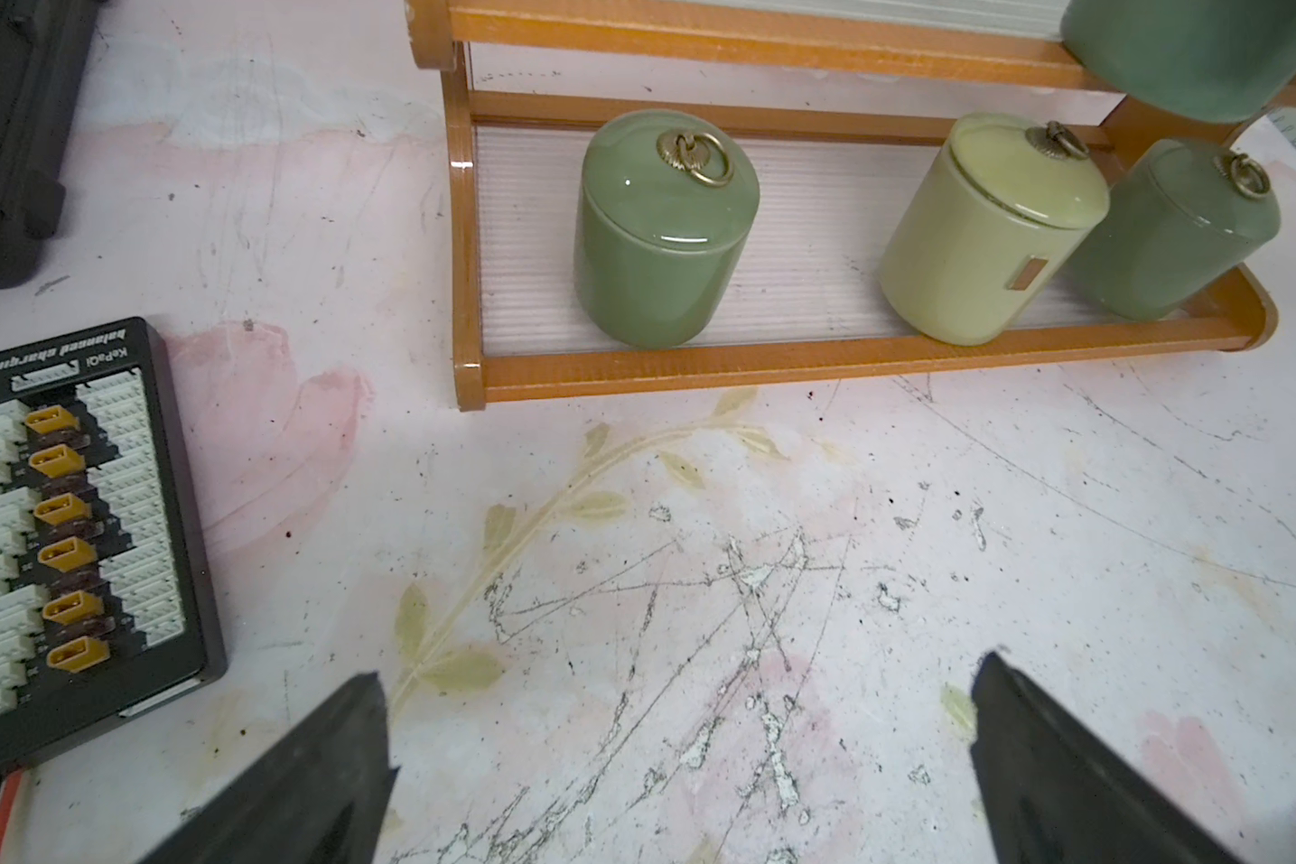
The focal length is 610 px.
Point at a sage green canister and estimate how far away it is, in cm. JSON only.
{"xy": [670, 178], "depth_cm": 23.5}
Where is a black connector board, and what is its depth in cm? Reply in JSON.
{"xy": [74, 599], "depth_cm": 20.2}
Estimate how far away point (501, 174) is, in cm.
35.1
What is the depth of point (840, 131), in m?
0.411
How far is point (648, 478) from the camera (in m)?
0.285
